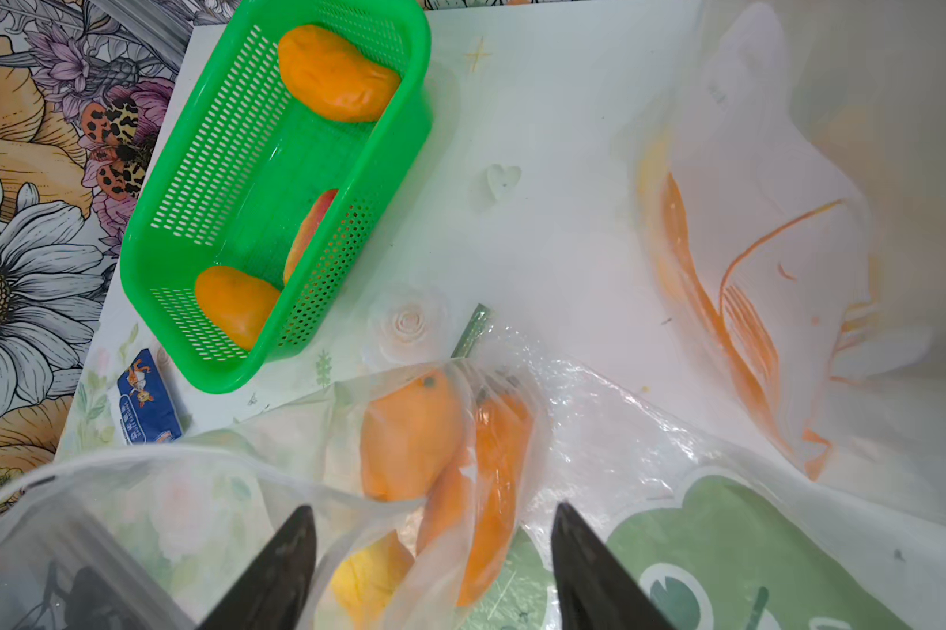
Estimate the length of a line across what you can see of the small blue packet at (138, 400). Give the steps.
True size ≈ 6.1 cm
Endpoints: (118, 407), (167, 391)
Apparent size = √((167 - 118)² + (407 - 391)²) = 52 px
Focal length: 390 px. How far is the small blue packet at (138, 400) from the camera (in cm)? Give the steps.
Distance from the camera = focal length × true size / apparent size = 390 × 6.1 / 52 = 45.8 cm
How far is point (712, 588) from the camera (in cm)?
25.8
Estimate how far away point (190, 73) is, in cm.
60.3
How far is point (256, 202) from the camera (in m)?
0.494
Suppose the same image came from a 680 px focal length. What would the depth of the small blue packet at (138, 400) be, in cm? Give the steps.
Distance from the camera = focal length × true size / apparent size = 680 × 6.1 / 52 = 79.8 cm
